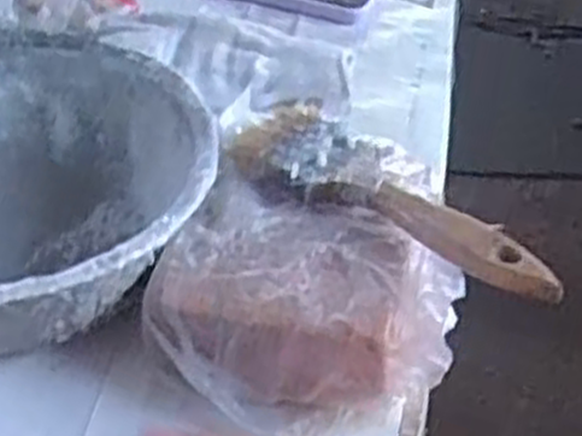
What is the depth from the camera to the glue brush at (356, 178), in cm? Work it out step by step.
Edges: (260, 113), (553, 302)
Actual span across the view ≈ 16.1 cm
Span in the image = √((553 − 260)² + (302 − 113)²) = 349 px
Focal length ≈ 960 px
Depth = focal length × actual span ÷ span in the image = 960 × 16.1 ÷ 349 = 44.3 cm
